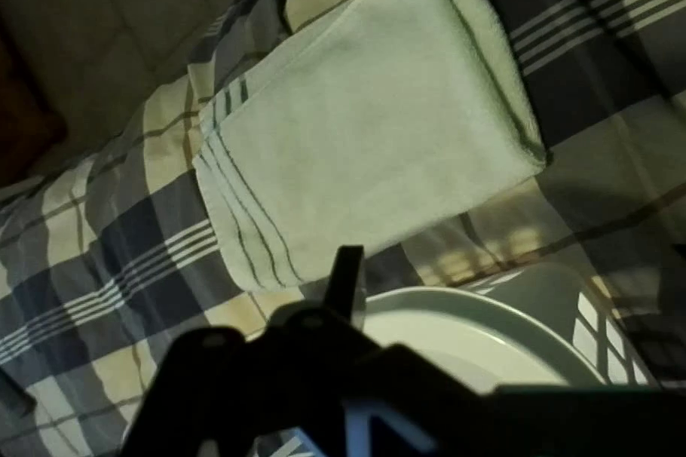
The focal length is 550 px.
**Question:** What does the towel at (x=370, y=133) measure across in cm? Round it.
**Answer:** roughly 23 cm

